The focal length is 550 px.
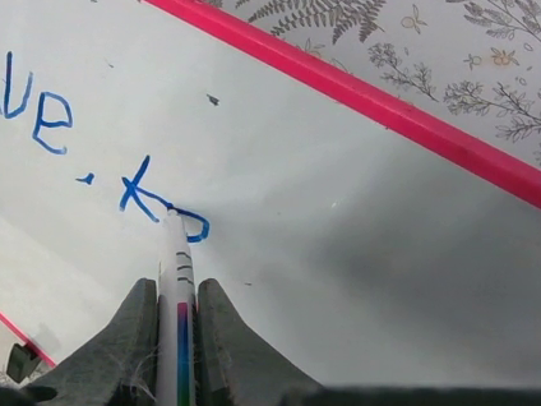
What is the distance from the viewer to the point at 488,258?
0.142 m

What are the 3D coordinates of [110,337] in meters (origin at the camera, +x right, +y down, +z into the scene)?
(-0.029, 0.025, 0.098)

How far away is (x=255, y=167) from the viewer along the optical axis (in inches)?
6.65

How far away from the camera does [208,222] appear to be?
7.59 inches

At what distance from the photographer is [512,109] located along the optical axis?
1.227 ft

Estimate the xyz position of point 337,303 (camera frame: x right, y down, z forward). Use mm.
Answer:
(20, 32, 178)

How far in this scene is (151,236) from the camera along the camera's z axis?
0.707 ft

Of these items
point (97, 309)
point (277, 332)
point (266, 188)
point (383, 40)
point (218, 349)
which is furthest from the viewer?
point (383, 40)

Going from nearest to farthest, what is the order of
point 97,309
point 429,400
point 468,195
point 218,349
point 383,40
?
point 429,400
point 218,349
point 468,195
point 97,309
point 383,40

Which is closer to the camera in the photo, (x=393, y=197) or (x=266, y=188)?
(x=393, y=197)

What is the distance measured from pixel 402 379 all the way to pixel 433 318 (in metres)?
0.031

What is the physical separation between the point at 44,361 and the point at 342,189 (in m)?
0.293

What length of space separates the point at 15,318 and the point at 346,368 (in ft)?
0.827

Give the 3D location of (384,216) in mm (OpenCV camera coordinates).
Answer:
(29, 4, 152)

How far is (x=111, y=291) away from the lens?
255mm

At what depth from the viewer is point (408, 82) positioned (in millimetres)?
389

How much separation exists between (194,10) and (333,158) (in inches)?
2.22

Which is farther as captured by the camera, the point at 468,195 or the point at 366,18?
the point at 366,18

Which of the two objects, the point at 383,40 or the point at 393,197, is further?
the point at 383,40

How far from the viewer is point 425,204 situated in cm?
14.4

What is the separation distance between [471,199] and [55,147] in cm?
16.2

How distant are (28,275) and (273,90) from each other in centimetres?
21.7

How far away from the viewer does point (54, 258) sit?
0.272 m
